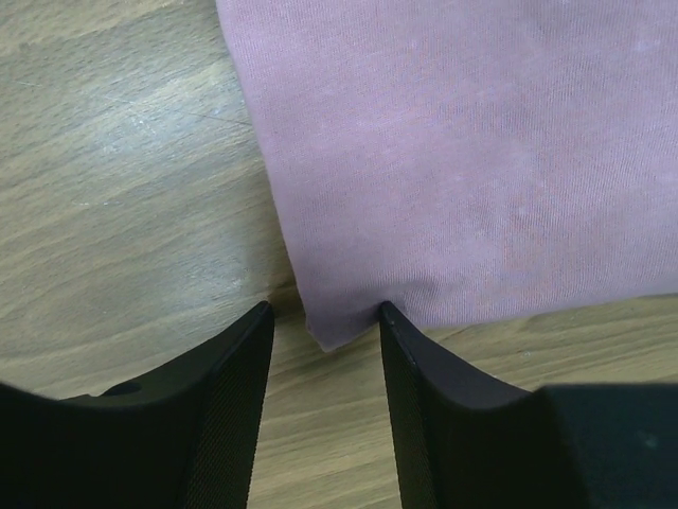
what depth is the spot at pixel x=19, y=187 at 5.2in
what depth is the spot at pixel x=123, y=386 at 3.1in
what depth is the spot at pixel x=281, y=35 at 4.5in
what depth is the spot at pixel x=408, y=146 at 5.0in
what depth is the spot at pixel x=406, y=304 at 5.8in
